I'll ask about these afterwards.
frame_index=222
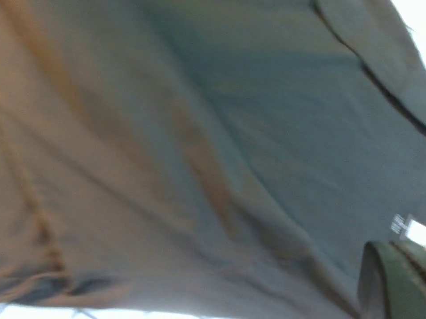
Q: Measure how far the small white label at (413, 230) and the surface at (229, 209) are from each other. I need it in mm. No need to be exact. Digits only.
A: 191
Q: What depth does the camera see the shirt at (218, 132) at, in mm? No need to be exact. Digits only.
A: 384
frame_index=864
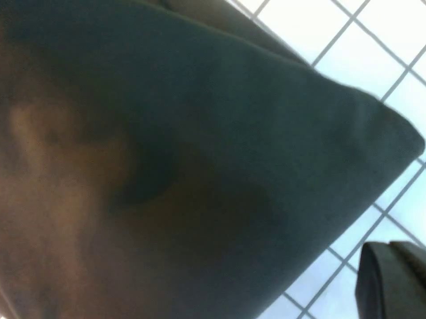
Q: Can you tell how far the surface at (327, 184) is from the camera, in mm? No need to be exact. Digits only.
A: 233
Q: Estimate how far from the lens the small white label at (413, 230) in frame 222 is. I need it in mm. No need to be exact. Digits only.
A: 393
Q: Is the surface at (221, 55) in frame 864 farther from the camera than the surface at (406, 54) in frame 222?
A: No
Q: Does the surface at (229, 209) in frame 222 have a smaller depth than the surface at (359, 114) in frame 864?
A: No
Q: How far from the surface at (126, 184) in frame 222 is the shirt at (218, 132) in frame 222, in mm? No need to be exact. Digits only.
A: 97
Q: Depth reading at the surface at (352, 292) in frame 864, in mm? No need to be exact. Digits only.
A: 246
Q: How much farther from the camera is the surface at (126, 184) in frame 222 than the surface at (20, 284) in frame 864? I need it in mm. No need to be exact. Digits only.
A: 115
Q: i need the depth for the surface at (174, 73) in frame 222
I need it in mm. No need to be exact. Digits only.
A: 393
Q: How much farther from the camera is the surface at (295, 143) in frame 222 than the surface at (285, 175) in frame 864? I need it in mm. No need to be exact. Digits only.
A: 165
